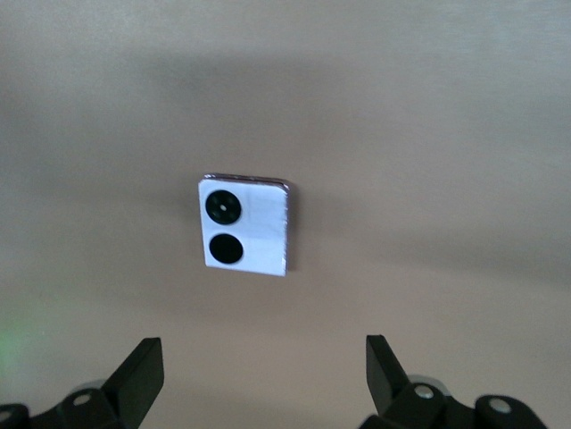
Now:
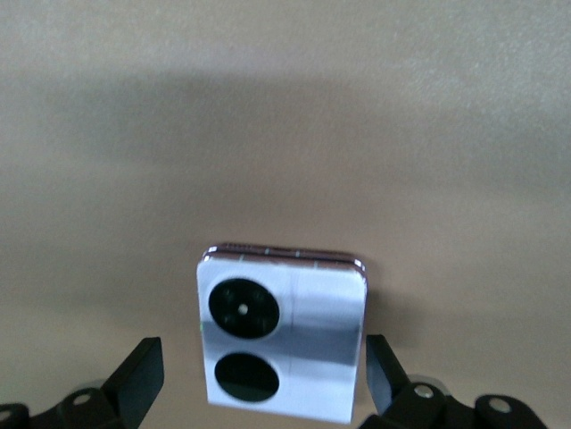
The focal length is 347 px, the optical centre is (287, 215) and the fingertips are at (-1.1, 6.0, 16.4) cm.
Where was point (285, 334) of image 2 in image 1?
[245, 222]
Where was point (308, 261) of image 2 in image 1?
[256, 182]
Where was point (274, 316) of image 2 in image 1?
[239, 212]
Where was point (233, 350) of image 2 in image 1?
[218, 232]
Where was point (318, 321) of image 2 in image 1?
[262, 214]
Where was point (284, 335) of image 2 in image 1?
[244, 222]
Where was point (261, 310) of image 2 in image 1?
[232, 208]
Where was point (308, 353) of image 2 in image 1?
[258, 232]
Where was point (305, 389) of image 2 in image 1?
[257, 254]
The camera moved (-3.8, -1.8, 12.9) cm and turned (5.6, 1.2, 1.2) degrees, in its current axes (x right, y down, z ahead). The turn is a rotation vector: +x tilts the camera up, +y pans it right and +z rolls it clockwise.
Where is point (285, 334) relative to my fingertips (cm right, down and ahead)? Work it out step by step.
Match in image 1: (245, 222)
Lens distortion: small
Corrected for the turn = (245, 222) rotated by (-5.6, -1.2, -1.2) degrees = (238, 257)
Shift in y = 257 - 334 = -77 px
Pixels from centre = 257 - 215 = 42 px
Depth = (focal length * move down - pixels from centre * move ahead) / shift = (347 * (-1.8) - 42 * 12.9) / (-77) = (-624.6 - 541.8) / (-77) = -1166.4 / (-77) = 15.1 cm
Right of the camera = (x - centre x) * depth / focal length = (285 - 287) * 15.1 / 347 = -0.1 cm
Down from the camera = (y - centre y) * depth / focal length = (334 - 215) * 15.1 / 347 = 5.2 cm
Offset = (right, down, depth) - fingertips = (-0.1, 5.2, 15.1) - (-1.1, 6.0, 16.4) = (1.0, -0.8, -1.3) cm
Between the fingers? yes
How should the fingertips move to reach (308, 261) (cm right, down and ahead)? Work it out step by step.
Match in image 1: (256, 182)
Lens distortion: small
Corrected for the turn = (256, 182) rotated by (-5.6, -1.2, -1.2) degrees = (248, 217)
Shift in x = 248 - 308 = -60 px
Pixels from centre = 248 - 287 = -39 px
Depth = (focal length * move right - pixels from centre * move ahead) / shift = (347 * (-3.8) - (-39) * 12.9) / (-60) = (-1318.6 - (-503.1)) / (-60) = -815.5 / (-60) = 13.6 cm
Right of the camera = (x - centre x) * depth / focal length = (308 - 287) * 13.6 / 347 = 0.8 cm
Down from the camera = (y - centre y) * depth / focal length = (261 - 215) * 13.6 / 347 = 1.8 cm
Offset = (right, down, depth) - fingertips = (0.8, 1.8, 13.6) - (-1.1, 6.0, 16.4) = (1.9, -4.2, -2.8) cm
Between the fingers? no
